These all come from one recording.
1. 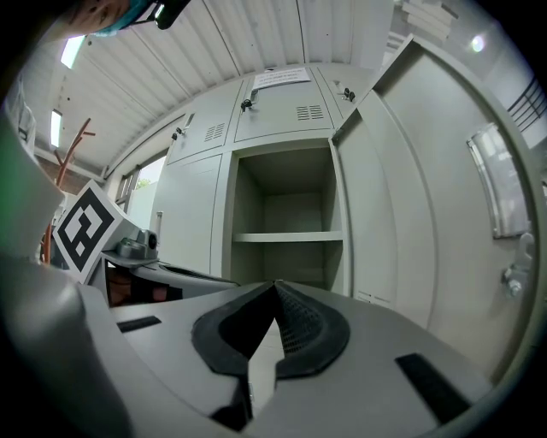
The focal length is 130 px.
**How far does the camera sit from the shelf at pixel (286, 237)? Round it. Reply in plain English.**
11 in, roughly.

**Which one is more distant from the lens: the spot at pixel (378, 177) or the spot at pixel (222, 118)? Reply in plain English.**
The spot at pixel (222, 118) is the more distant one.

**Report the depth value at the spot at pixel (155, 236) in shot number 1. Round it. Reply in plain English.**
5 in from the camera.

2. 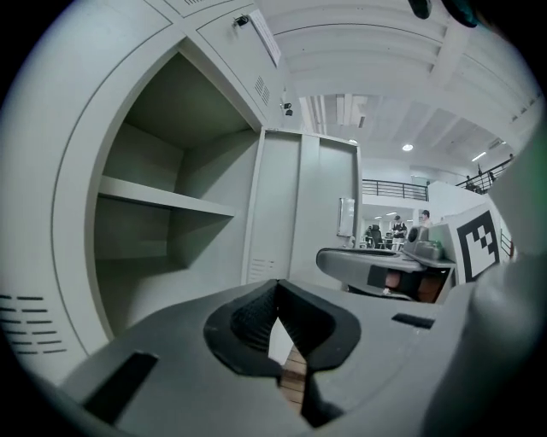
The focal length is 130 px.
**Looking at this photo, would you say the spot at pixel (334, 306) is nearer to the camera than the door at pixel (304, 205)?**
Yes.

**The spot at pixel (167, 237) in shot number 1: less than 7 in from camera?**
No.

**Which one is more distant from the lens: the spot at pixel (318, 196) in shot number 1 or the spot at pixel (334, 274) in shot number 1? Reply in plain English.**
The spot at pixel (318, 196) in shot number 1 is deeper.

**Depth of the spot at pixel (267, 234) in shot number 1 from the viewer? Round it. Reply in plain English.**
The camera is 12 in from the spot at pixel (267, 234) in shot number 1.

